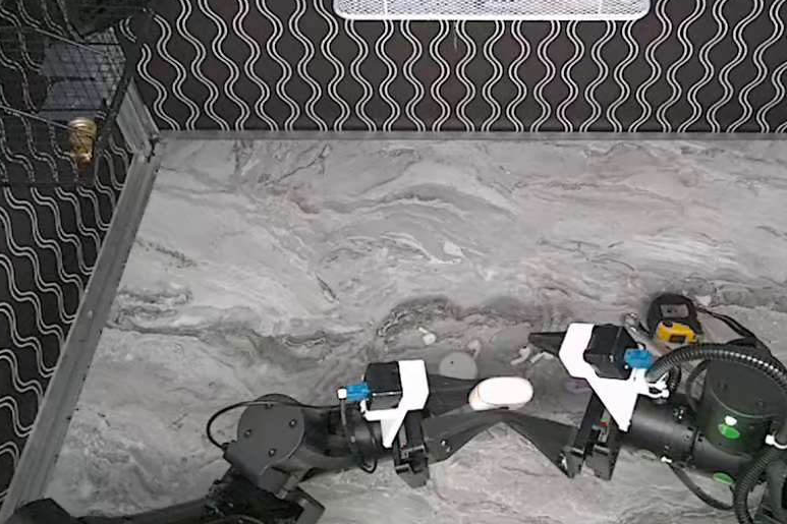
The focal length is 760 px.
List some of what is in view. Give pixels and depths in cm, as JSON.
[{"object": "brass object in basket", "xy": [78, 126], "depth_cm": 83.8}]
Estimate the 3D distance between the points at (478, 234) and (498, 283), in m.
0.089
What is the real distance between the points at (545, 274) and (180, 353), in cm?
49.6
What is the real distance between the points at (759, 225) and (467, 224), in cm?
42.9
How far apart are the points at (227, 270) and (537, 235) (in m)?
0.444
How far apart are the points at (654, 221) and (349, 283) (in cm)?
45.5
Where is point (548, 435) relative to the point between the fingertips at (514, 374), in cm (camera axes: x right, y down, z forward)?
2.2, 3.5, -6.2
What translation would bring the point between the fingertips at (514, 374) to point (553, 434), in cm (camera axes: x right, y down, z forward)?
2.6, 3.4, -6.4
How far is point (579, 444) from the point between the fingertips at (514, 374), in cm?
9.6
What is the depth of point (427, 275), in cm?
106.3
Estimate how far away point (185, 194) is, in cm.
116.1
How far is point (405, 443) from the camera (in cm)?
64.6
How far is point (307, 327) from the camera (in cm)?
100.8
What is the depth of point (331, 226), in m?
1.117
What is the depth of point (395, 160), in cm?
120.8
